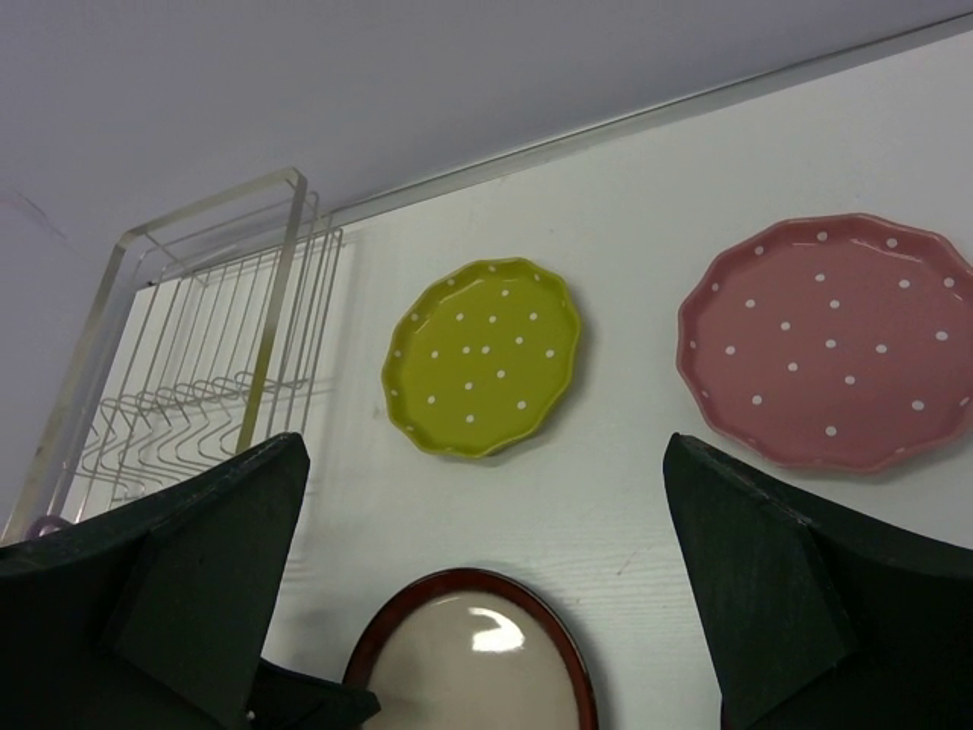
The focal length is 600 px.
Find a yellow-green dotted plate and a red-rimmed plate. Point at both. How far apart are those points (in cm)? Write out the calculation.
Yellow-green dotted plate: pixel (478, 368), depth ≈ 53.7 cm
Red-rimmed plate: pixel (467, 653), depth ≈ 44.1 cm
Gap across the image ≈ 21.0 cm
Depth gap = 53.7 - 44.1 = 9.6 cm
Total distance = √(gap across the image² + depth gap²) = √(21.0² + 9.6²) = 23.1 cm
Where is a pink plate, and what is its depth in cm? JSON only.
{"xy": [826, 330], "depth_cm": 41.6}
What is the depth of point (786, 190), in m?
0.48
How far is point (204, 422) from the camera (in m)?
0.69
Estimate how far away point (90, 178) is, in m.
0.72
